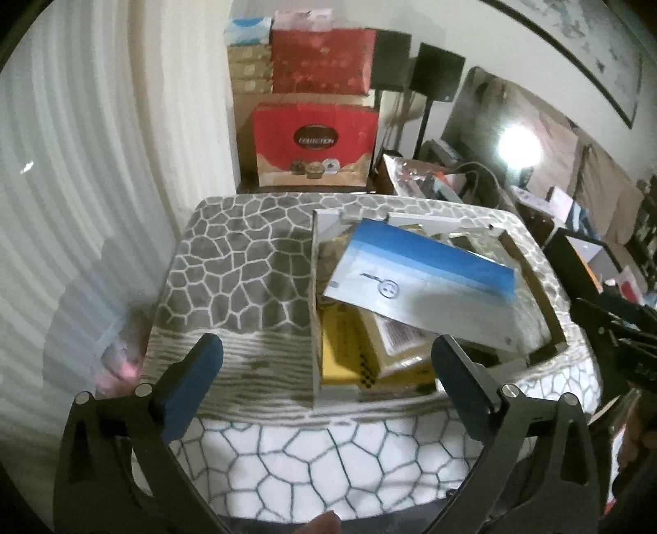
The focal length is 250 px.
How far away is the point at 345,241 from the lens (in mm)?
239

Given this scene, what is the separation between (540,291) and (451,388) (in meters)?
0.213

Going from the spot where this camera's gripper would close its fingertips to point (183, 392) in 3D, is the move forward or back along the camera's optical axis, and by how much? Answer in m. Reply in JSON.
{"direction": "back", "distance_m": 0.062}

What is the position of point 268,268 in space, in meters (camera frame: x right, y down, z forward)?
(-0.065, -0.001, 0.277)

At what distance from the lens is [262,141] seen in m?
0.575

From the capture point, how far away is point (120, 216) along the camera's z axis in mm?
304

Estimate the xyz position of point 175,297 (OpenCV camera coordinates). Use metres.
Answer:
(-0.170, 0.031, 0.247)

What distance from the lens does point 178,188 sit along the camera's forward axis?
1.104 ft

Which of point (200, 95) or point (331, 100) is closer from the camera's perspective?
point (200, 95)

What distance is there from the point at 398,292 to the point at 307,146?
21.26 inches

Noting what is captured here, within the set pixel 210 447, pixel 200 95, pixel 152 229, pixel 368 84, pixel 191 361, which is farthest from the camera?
pixel 368 84

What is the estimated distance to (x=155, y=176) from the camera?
31.0 cm

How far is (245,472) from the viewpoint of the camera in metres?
0.144

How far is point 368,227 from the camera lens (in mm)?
241

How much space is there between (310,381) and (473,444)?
0.162 m

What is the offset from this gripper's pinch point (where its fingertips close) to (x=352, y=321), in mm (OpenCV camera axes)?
(24, 14, 104)

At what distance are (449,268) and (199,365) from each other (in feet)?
0.690

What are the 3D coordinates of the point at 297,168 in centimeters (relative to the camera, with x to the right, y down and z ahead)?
(-8.5, -27.8, 65.7)

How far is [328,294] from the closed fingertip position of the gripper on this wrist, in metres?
0.073

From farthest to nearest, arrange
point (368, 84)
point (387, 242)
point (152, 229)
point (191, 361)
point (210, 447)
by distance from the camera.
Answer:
point (368, 84), point (152, 229), point (387, 242), point (210, 447), point (191, 361)

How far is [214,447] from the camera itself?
154mm

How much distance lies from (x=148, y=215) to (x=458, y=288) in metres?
0.455

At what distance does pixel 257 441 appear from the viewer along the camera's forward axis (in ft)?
0.534

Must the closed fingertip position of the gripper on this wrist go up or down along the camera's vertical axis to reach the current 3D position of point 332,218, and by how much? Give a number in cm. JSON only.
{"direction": "up", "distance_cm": 8.5}

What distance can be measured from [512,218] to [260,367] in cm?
50.4

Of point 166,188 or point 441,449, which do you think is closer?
point 441,449

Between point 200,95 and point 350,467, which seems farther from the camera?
point 200,95
